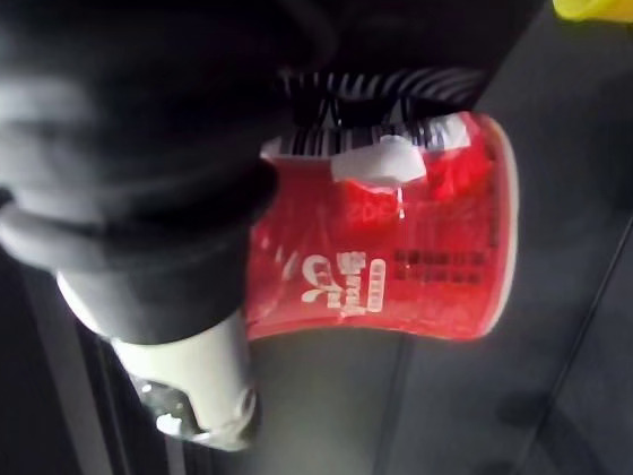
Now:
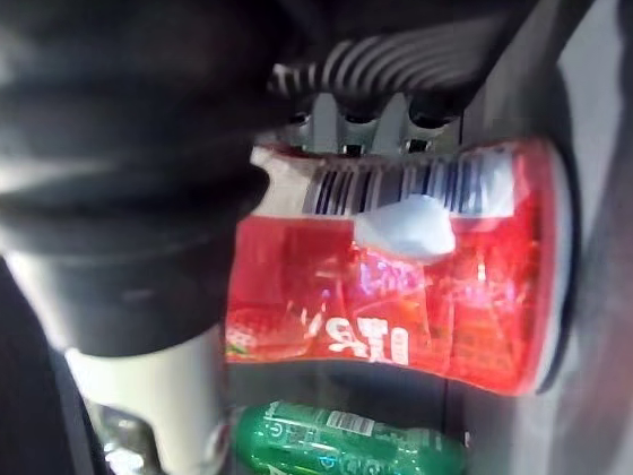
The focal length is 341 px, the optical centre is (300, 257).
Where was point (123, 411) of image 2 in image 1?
moved
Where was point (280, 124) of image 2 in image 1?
on the gripper
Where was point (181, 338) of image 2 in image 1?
on the gripper
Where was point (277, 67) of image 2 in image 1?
on the gripper
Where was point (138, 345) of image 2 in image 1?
on the gripper
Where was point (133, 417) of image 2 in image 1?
moved
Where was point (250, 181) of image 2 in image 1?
on the gripper
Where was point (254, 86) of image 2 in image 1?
on the gripper
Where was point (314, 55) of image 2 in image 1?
on the gripper
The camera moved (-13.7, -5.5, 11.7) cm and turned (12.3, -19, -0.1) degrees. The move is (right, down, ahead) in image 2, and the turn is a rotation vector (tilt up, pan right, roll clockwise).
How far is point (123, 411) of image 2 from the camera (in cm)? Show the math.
Match in image 1: it moved, so can't triangulate
Depth ≈ 6.8 cm
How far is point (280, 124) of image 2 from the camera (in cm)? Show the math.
Match in image 1: it moves with the camera, so can't triangulate
Depth ≈ 6.4 cm
